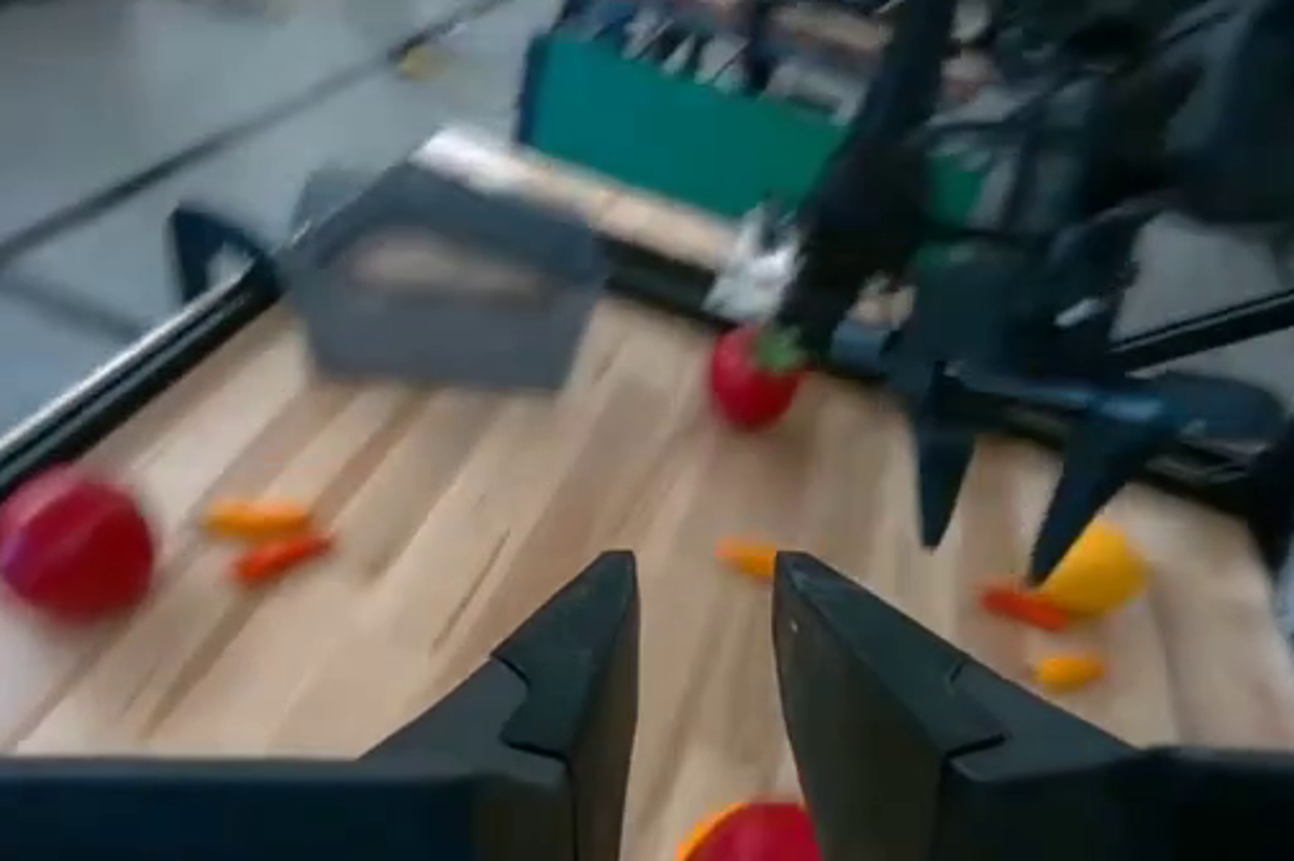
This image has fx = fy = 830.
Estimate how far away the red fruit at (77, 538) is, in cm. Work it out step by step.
Physical size: about 6.0 cm
Edges: (42, 611), (106, 482)
Size in the image = sqrt((106 - 42)^2 + (611 - 482)^2) = 144 px
Distance = focal length * physical size / size in the image = 830 * 6.0 / 144 = 34.6 cm
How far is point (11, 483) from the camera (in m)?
0.42
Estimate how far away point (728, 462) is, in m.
0.56
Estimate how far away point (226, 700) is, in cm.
37.3
